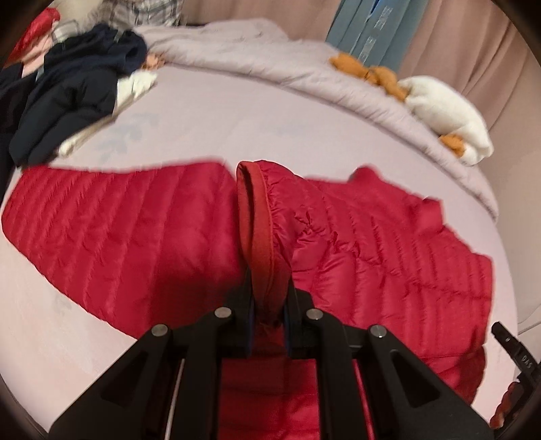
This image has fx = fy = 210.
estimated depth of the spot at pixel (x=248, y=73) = 446 mm
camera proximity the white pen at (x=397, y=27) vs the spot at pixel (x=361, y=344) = no white pen in this image
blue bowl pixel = not visible
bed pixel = (x=202, y=112)
